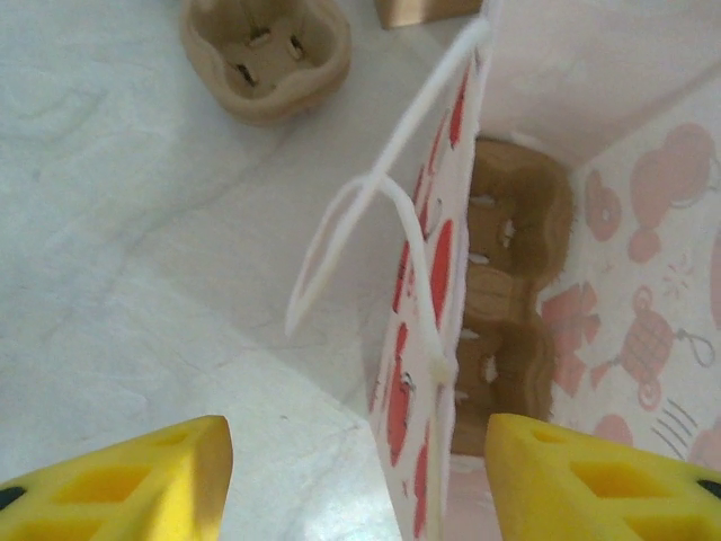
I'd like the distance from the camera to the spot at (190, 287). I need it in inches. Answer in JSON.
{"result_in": 13.4}
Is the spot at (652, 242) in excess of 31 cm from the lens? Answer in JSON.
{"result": false}
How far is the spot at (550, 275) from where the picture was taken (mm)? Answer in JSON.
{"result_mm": 307}
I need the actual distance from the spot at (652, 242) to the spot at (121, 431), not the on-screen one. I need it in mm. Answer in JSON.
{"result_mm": 372}
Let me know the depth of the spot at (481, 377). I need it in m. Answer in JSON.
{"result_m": 0.339}
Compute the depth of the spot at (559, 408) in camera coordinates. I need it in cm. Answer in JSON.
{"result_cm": 28.8}
